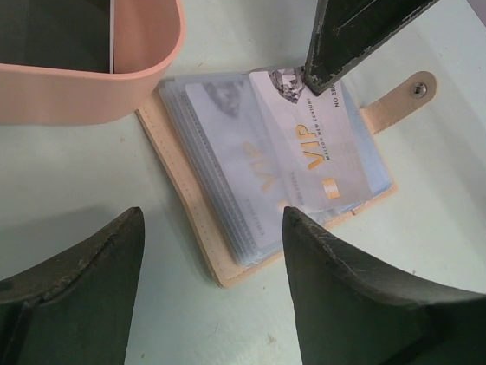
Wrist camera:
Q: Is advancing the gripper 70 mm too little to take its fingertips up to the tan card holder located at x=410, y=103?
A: Yes.
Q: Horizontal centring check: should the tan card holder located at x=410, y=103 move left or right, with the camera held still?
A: Left.
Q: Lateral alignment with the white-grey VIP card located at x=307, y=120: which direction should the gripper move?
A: Right.
